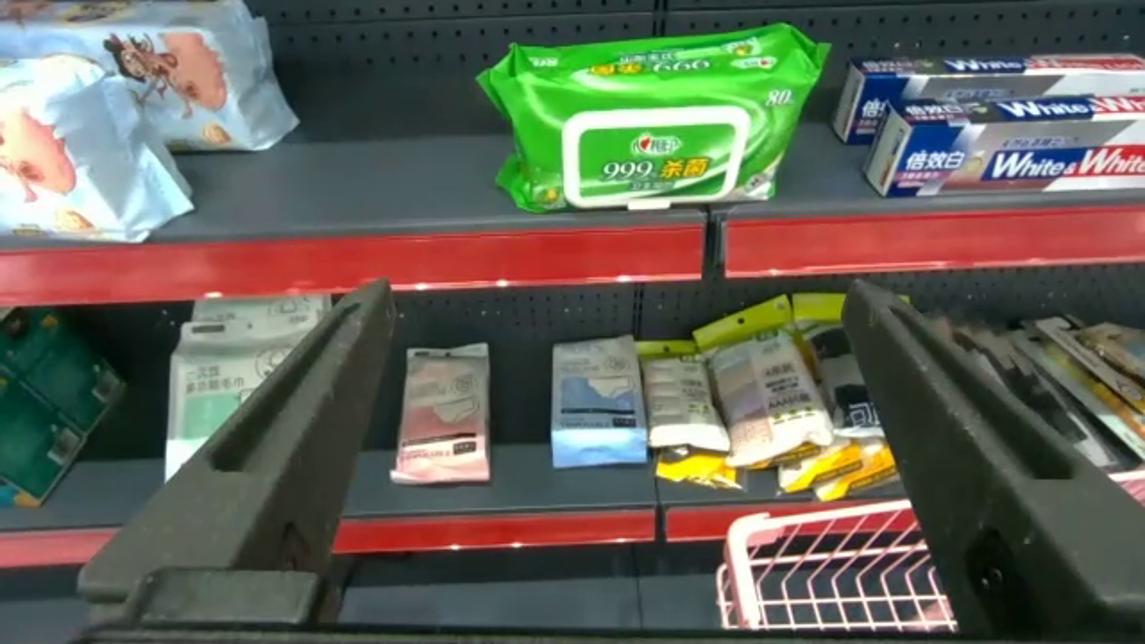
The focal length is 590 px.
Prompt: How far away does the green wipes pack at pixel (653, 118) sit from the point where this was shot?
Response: Roughly 0.34 m from the viewpoint.

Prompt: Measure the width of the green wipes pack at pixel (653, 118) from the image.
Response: 0.10 m

